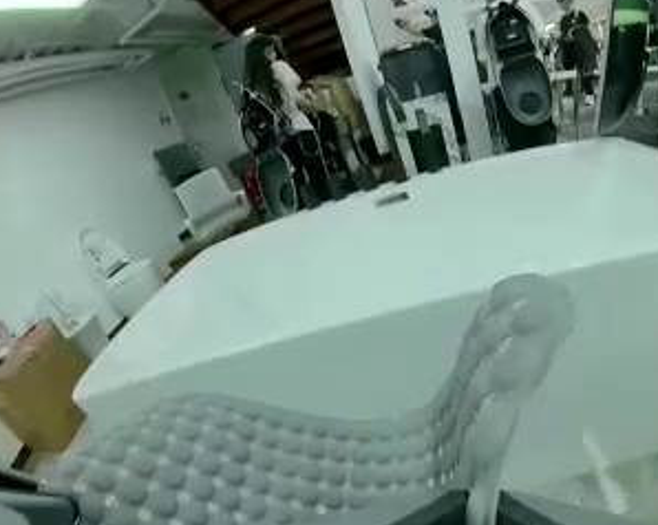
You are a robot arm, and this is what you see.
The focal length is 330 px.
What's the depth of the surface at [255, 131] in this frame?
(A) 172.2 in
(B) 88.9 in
B
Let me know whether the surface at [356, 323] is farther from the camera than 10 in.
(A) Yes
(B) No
A
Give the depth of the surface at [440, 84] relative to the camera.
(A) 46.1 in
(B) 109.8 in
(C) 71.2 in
B
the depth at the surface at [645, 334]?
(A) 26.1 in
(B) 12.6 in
B
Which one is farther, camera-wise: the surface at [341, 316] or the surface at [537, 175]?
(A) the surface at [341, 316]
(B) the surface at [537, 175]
B
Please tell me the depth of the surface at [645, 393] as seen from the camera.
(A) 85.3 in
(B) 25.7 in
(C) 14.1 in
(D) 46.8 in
C
